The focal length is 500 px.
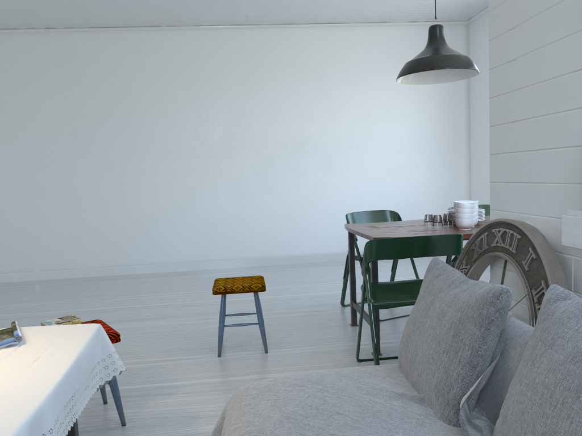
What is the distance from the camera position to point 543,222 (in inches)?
89.1

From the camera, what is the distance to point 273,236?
26.0 feet

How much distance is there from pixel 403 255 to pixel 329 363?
3.62 feet

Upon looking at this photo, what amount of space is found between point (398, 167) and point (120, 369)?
20.9 feet

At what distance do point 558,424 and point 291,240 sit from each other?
22.1ft

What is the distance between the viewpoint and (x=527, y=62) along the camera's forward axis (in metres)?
2.31

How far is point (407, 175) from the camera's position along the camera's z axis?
8043mm

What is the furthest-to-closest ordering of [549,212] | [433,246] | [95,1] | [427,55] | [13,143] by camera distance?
[13,143], [95,1], [427,55], [433,246], [549,212]

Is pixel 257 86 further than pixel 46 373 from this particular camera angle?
Yes

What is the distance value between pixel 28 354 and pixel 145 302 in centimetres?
384

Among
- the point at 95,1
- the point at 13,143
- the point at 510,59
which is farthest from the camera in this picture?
the point at 13,143

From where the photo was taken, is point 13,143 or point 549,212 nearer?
point 549,212

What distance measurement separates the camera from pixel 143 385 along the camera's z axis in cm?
349

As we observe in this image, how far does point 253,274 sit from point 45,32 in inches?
182

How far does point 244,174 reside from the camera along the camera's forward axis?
7783 mm

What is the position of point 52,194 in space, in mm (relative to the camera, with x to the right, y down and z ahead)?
(-3569, -489, 7526)

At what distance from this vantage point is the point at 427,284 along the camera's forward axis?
84.5 inches

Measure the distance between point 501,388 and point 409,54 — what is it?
7.04m

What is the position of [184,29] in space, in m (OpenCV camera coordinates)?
(-1.58, -2.93, 7.49)

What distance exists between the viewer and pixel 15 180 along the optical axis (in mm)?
7458

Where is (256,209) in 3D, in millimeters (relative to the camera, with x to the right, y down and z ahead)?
(-536, -271, 7856)

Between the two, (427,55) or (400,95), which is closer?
(427,55)

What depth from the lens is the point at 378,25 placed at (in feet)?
25.5
